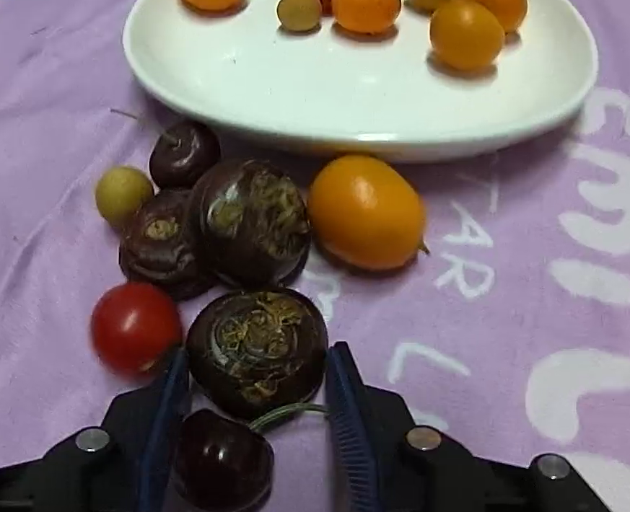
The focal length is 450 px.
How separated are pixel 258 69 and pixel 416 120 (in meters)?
0.084

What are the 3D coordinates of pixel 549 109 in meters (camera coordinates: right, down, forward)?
(0.094, -0.056, 0.151)

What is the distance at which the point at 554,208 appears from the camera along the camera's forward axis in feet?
0.535

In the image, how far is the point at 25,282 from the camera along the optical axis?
15.1cm

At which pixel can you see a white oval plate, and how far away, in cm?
[265, 90], 19.9 cm

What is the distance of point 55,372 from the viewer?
0.434 ft

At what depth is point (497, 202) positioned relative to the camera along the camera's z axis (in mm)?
166

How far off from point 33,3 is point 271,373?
45.0 cm

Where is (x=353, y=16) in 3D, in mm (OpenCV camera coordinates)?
(23, -124, 207)

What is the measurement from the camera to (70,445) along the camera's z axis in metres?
0.070

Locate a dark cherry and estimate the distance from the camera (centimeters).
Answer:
(221, 464), 10.1 centimeters

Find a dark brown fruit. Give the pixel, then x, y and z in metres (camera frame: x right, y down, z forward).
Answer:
(257, 350), at (-0.015, 0.025, 0.115)

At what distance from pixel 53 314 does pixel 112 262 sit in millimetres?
31

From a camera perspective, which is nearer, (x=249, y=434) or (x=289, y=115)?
(x=249, y=434)

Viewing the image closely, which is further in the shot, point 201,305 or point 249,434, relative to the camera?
point 201,305

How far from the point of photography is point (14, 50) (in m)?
0.265

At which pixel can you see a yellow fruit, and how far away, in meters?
(123, 196), 0.152 meters

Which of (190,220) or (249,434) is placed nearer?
(249,434)

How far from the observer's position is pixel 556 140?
0.183 meters

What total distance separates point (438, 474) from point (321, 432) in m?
0.058

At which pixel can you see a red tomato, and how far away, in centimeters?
[136, 329], 11.8 centimeters

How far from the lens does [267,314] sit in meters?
0.123
